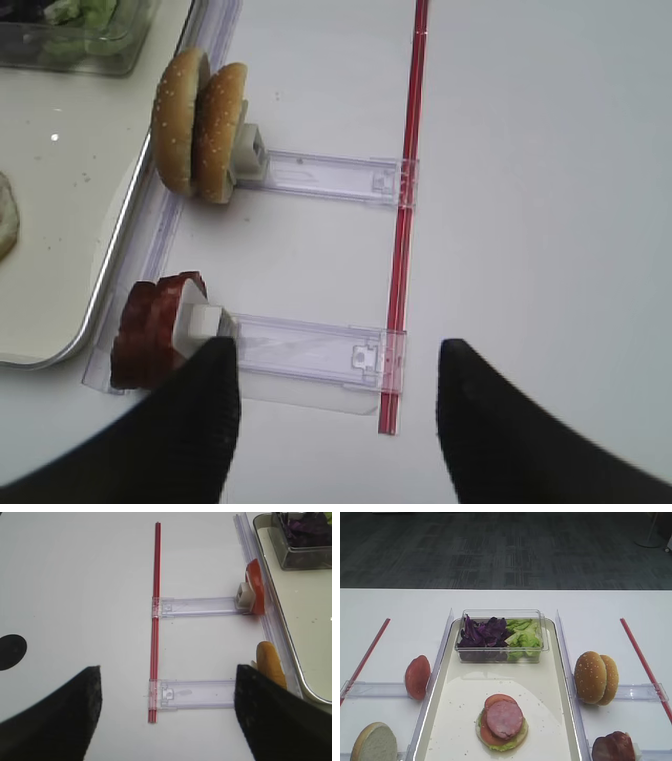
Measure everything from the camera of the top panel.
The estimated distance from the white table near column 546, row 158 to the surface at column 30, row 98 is 39.4cm.
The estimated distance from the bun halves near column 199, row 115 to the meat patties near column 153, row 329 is 13.1cm.
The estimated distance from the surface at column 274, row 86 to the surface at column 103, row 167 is 14.2cm.
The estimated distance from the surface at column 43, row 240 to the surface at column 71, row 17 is 18.8cm.
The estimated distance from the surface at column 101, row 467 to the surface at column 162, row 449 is 0.8cm.
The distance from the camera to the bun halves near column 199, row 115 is 31.3cm.
